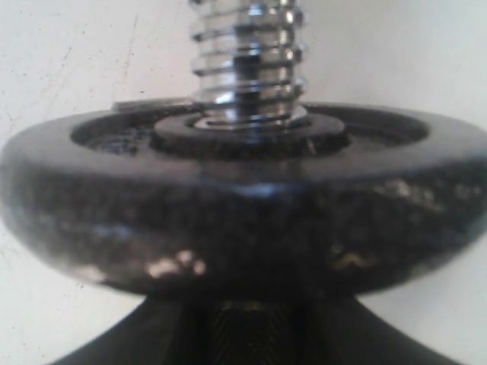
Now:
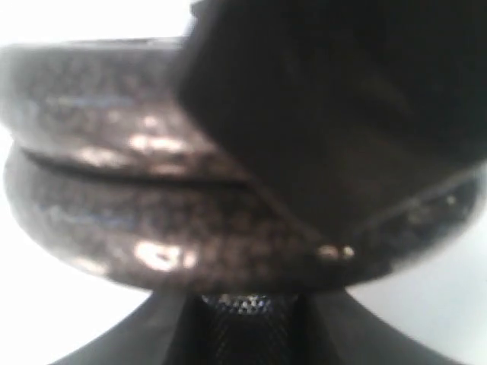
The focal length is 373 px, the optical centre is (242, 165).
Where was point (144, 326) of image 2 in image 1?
on the gripper
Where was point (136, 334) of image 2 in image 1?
on the gripper
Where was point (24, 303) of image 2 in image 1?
out of view
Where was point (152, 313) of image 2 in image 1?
on the gripper
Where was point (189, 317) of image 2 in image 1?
on the gripper
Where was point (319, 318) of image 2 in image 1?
on the gripper
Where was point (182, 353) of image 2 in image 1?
on the gripper
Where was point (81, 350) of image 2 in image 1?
on the gripper
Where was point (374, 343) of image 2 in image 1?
on the gripper
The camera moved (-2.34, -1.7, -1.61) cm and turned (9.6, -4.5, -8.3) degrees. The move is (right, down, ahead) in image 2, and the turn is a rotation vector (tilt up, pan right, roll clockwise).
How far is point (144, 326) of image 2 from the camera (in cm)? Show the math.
Same point in image 1: it moves with the camera, so can't triangulate
Depth ≈ 7.1 cm
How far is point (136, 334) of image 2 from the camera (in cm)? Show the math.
Same point in image 1: it moves with the camera, so can't triangulate
Depth ≈ 6.8 cm
